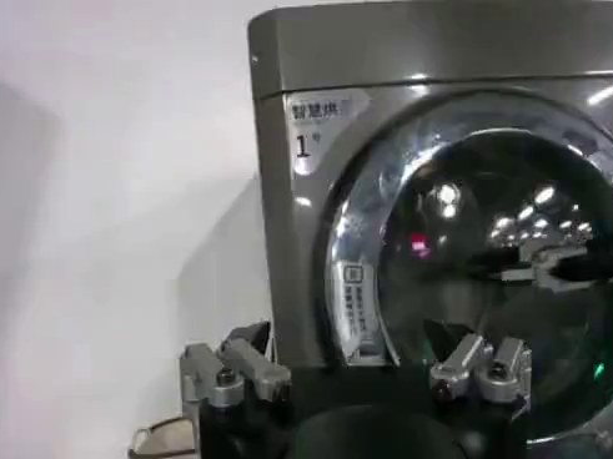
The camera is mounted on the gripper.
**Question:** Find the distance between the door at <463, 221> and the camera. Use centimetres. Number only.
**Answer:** 63.1

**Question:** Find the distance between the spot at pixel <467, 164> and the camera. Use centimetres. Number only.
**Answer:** 61.6

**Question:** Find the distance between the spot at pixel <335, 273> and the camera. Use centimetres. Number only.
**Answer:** 56.9

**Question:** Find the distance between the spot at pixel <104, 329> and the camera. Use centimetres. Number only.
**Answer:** 105.0

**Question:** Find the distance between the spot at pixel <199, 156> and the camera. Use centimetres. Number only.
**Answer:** 115.6

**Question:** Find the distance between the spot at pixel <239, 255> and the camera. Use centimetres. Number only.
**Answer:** 111.1

